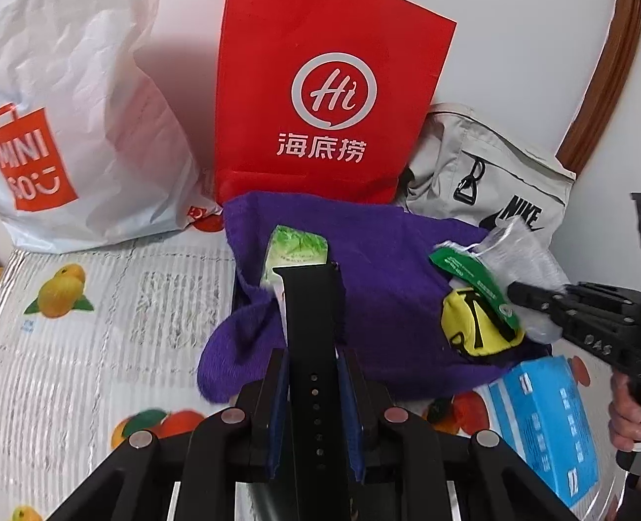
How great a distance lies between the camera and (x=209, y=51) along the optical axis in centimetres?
29.0

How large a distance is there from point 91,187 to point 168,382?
169mm

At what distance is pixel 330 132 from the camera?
299 mm

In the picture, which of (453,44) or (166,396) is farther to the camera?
(453,44)

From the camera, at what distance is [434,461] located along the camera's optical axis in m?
0.058

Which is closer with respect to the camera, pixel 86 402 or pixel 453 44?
pixel 86 402

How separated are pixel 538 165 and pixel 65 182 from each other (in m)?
0.583

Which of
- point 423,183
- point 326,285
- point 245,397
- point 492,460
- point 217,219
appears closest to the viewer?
point 492,460

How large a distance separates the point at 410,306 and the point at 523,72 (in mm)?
485

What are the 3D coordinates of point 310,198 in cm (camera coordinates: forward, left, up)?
(33.2, 1.1, 6.9)

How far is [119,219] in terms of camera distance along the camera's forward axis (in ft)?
0.773

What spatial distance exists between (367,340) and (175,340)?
167mm

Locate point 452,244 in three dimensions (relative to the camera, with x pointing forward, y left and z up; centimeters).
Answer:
(34.4, -15.9, 2.1)

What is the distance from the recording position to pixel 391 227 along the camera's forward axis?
344mm

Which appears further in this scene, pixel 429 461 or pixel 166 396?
pixel 166 396

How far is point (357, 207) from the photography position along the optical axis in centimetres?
34.3

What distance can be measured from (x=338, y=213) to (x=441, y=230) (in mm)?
136

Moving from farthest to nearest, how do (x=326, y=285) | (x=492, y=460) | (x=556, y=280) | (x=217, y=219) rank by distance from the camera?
(x=217, y=219) > (x=556, y=280) > (x=326, y=285) > (x=492, y=460)

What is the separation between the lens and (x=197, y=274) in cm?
27.3

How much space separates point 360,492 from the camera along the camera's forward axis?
125mm

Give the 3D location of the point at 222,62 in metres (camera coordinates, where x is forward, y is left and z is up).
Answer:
(0.223, 0.086, 0.182)

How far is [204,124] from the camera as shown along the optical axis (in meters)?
0.347

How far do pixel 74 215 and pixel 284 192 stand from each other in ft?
0.749
